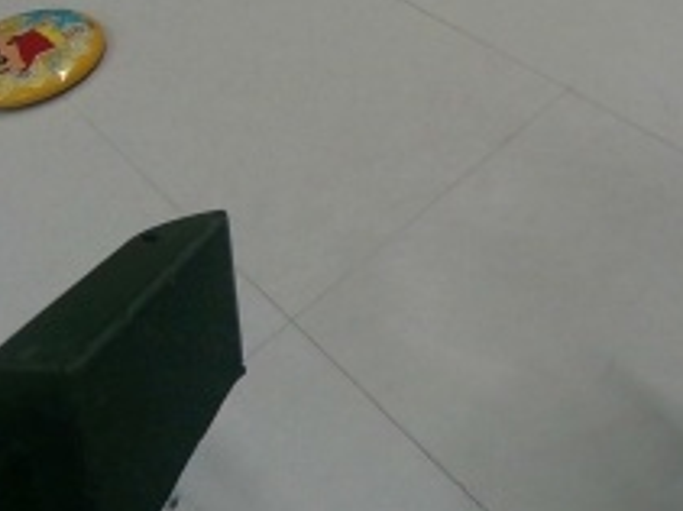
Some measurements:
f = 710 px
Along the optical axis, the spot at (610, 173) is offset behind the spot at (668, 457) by 4 centimetres.
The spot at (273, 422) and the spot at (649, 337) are 8 centimetres apart.
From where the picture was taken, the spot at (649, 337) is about 13 centimetres away.
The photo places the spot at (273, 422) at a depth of 14 centimetres.
